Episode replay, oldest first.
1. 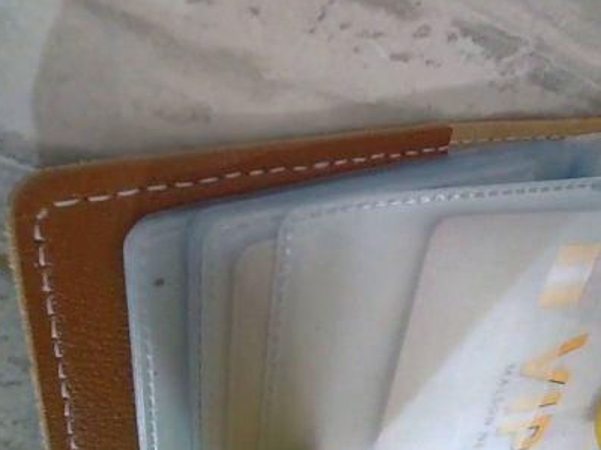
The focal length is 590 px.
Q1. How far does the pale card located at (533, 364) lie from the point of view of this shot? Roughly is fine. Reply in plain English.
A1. Maybe 0.10 m.

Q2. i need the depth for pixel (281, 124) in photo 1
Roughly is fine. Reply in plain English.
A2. Maybe 0.07 m.

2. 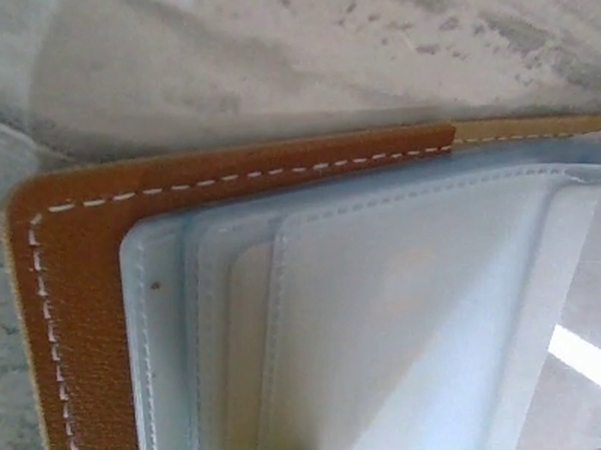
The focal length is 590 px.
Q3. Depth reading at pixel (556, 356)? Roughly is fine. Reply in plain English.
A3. I'd estimate 0.10 m.

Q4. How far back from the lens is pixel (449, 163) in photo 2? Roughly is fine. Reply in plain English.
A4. Roughly 0.08 m.

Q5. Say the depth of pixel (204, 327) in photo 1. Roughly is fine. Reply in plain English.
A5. Somewhere near 0.07 m.

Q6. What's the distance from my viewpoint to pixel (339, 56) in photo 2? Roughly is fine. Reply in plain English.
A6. Roughly 0.07 m.

